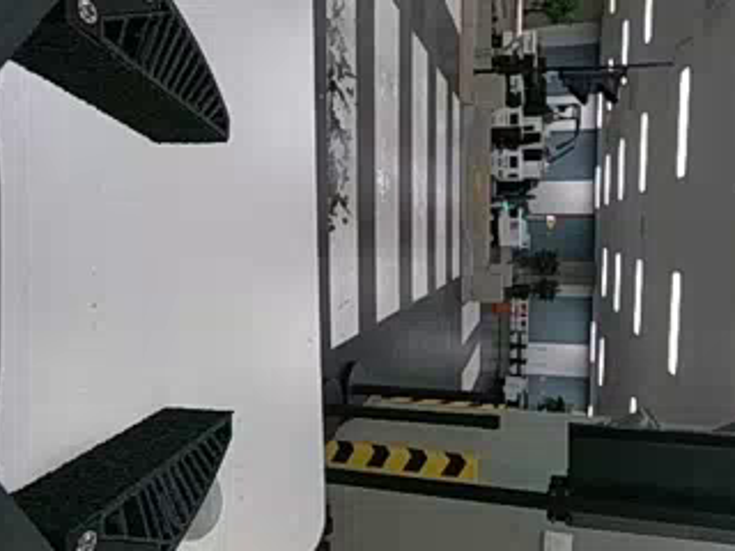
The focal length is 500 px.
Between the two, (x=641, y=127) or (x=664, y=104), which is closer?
(x=664, y=104)

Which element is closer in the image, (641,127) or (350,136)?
(350,136)

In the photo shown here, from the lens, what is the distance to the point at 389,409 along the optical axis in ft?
7.972

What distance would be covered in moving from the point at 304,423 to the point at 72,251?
1.404ft

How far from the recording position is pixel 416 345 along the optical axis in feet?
14.616

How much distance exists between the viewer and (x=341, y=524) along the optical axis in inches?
99.84

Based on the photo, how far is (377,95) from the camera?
3281 millimetres

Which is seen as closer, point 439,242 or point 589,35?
point 439,242

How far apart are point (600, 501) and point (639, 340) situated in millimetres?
7173

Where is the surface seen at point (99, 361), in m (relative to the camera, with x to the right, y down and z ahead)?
(-0.202, 0.066, 0.399)

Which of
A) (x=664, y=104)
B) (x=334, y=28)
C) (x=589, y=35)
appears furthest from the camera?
(x=589, y=35)

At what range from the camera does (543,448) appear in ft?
7.953

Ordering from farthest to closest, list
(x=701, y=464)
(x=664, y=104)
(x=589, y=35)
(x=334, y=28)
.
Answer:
(x=589, y=35) → (x=664, y=104) → (x=334, y=28) → (x=701, y=464)

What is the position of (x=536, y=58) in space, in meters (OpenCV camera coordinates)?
(2.917, -3.753, 8.318)

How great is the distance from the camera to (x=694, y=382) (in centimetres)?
489.7

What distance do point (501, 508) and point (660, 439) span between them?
1.041 m

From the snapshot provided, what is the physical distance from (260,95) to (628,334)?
30.931 feet

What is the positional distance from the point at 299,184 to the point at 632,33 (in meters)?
10.213

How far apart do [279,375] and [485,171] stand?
290.00 inches

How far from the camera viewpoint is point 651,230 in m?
7.065

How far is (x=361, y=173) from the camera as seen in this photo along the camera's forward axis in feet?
9.978

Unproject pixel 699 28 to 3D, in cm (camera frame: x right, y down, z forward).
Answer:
(357.3, -266.9, 499.4)

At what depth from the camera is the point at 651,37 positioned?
7.120m
